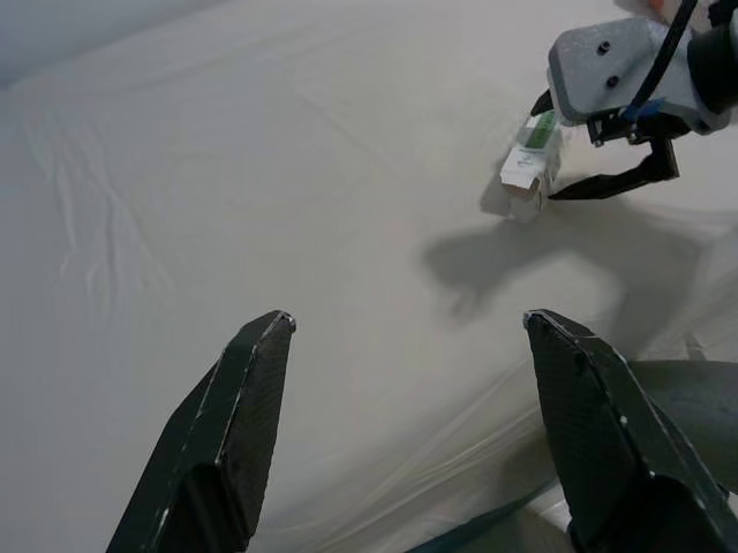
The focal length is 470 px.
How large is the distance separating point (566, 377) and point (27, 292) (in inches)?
18.65

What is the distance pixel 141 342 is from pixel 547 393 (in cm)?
34.1

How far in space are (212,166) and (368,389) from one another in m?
0.312

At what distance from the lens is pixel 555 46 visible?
0.268 m

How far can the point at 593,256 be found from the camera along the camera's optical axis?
35.3cm

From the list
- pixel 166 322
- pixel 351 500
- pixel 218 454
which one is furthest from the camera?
pixel 166 322

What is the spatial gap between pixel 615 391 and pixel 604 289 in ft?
0.967

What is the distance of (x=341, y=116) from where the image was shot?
1.689 feet

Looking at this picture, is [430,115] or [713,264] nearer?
[713,264]

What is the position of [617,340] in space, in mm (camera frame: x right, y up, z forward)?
(171, -47, 327)

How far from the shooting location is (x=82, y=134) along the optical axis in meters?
0.591

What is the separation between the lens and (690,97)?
0.822ft

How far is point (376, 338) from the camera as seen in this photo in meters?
0.335

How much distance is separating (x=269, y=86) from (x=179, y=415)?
1.926 ft

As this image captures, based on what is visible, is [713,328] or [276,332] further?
[713,328]

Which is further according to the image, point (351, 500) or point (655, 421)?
point (351, 500)

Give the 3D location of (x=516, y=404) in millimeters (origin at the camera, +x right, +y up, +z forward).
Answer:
(96, -90, 316)

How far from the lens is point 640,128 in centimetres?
27.6

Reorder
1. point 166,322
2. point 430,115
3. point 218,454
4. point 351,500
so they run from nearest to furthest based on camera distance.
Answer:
point 218,454 → point 351,500 → point 166,322 → point 430,115

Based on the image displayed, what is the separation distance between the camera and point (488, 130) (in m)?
0.454

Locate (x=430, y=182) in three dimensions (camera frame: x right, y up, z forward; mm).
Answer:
(51, 82, 424)

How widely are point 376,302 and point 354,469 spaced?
0.392 feet

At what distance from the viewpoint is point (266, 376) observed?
8.9 cm
